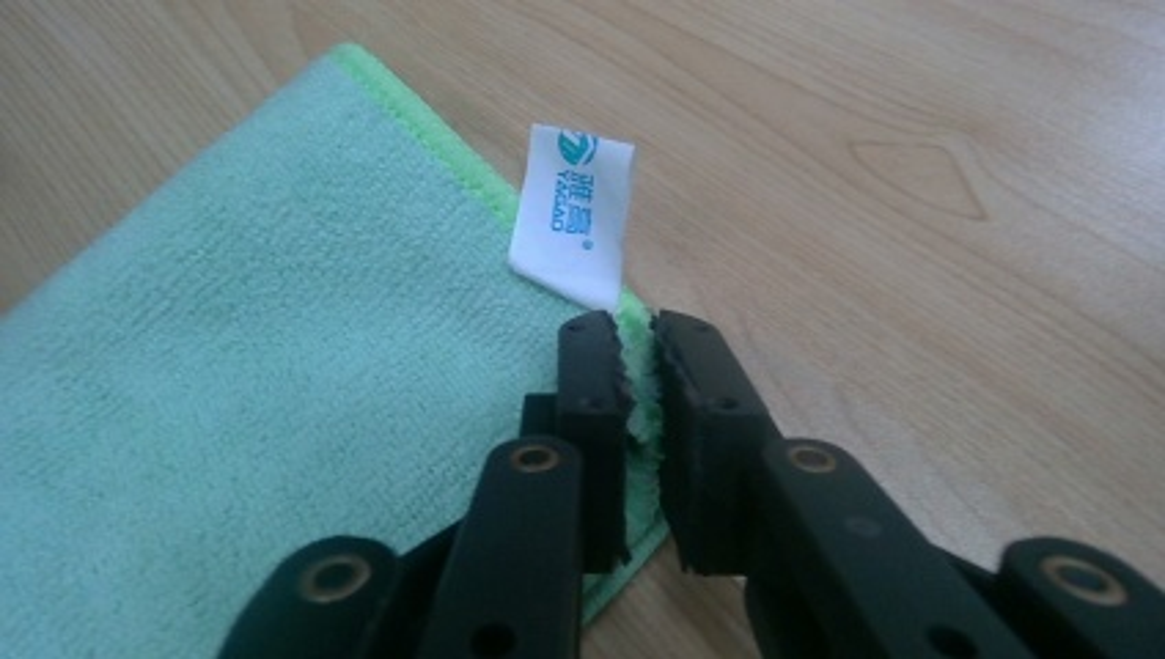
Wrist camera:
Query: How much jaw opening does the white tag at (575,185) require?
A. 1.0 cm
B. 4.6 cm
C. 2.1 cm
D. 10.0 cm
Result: C. 2.1 cm
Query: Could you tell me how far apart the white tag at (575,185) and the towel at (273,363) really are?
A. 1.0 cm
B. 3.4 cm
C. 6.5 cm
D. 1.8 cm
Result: C. 6.5 cm
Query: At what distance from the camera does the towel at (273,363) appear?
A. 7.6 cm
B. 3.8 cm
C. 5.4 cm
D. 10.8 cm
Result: D. 10.8 cm
